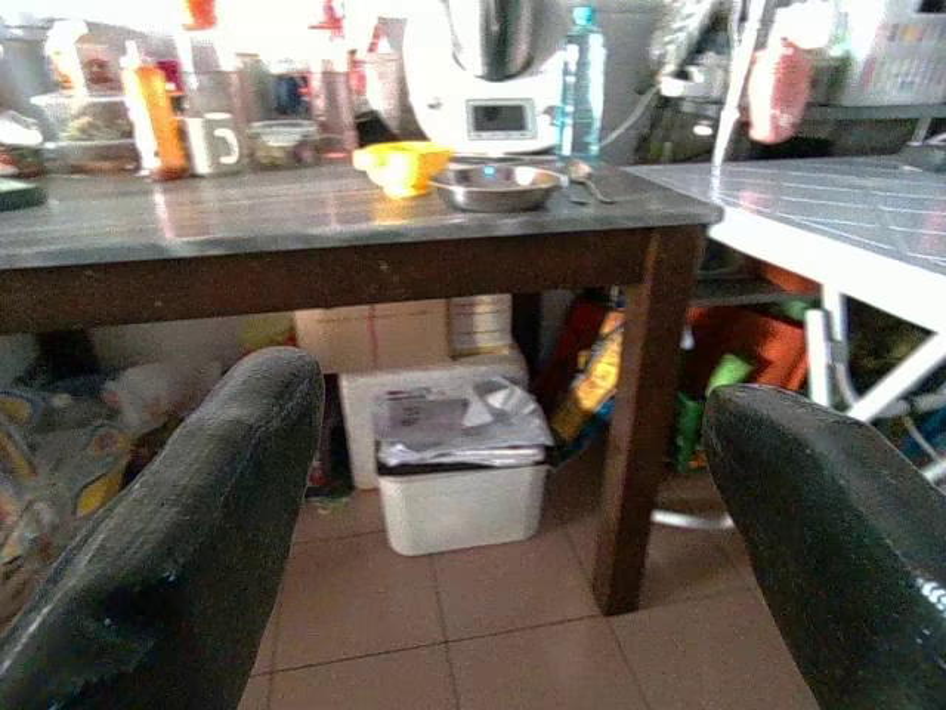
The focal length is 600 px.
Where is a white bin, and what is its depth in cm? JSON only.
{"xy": [460, 474], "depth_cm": 104.9}
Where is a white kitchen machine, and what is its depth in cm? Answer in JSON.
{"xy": [495, 82], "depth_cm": 102.3}
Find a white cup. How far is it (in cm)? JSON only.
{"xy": [212, 144], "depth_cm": 87.8}
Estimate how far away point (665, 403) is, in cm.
83.1
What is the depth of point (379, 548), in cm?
117.2
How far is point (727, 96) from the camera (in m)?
1.00
